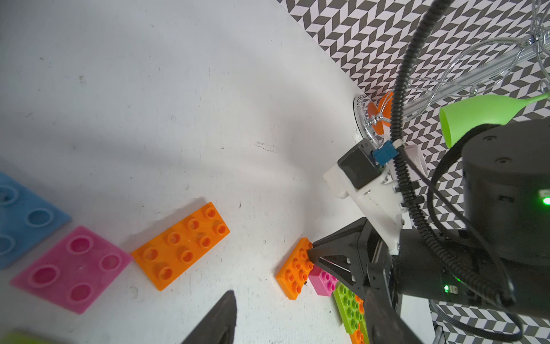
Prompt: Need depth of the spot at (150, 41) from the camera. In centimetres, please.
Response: 17.0 cm

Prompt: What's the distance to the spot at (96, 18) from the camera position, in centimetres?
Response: 14.6 cm

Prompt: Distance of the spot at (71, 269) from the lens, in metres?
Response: 0.100 m

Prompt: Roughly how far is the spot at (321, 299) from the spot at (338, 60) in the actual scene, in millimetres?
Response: 485 mm

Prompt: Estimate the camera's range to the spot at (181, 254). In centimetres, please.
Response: 13.6 cm

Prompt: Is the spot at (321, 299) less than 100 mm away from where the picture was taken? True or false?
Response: false

